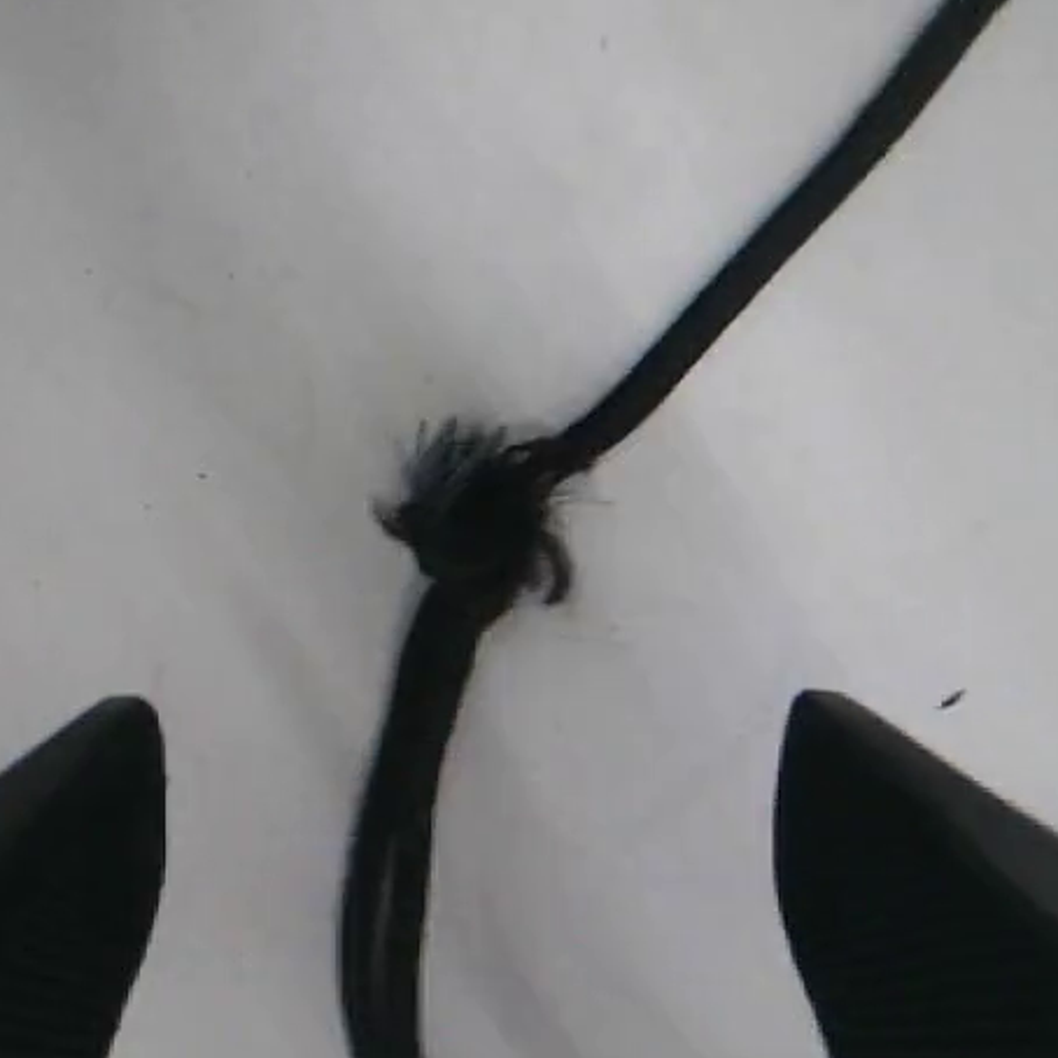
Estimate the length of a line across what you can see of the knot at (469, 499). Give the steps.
Real size ~ 3.1 cm
Endpoints: (407, 466), (565, 551)
Size in pixels = sqrt((565 - 407)**2 + (551 - 466)**2) = 179 px
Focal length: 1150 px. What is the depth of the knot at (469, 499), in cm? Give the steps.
Distance from the camera = focal length * real size / size in pixels = 1150 * 3.1 / 179 = 19.9 cm
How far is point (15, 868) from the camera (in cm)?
8.4
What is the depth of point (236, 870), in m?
0.210
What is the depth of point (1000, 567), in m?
0.196
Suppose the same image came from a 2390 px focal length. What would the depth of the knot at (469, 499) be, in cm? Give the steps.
Distance from the camera = focal length * real size / size in pixels = 2390 * 3.1 / 179 = 41.4 cm
